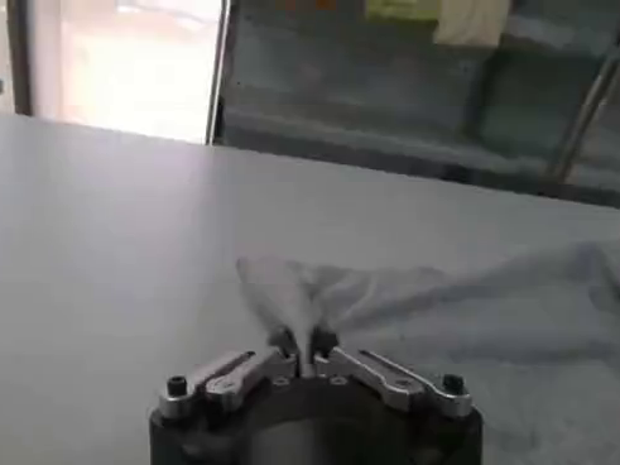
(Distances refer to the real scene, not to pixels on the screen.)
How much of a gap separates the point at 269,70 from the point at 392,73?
0.430 m

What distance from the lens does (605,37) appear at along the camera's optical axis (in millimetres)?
1112

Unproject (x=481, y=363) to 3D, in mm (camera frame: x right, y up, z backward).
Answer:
(106, -82, -267)

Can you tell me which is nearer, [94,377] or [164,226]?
[94,377]

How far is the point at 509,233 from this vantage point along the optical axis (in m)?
0.517

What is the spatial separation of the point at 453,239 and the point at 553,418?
0.771ft

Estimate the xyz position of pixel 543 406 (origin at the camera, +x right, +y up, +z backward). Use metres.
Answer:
(0.132, -0.099, -0.245)

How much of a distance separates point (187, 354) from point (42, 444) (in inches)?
2.98

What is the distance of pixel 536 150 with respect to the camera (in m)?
1.296

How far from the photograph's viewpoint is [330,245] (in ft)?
1.216

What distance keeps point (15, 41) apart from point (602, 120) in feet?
7.307

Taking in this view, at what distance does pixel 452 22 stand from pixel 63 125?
958mm

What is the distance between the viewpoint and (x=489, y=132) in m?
1.498

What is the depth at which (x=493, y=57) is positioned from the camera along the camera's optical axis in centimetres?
149.7

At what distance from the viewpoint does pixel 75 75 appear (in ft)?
4.823

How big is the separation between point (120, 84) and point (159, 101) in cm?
15.2

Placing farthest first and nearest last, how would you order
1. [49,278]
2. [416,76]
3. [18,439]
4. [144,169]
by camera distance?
[416,76]
[144,169]
[49,278]
[18,439]

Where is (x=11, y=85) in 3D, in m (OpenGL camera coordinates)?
(-1.099, 0.543, -1.447)

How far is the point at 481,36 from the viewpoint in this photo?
110.9 cm

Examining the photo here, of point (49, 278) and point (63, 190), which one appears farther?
point (63, 190)

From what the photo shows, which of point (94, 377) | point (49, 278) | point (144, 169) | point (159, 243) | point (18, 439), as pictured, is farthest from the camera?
point (144, 169)

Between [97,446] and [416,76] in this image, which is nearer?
[97,446]

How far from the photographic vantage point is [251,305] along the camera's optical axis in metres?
0.262
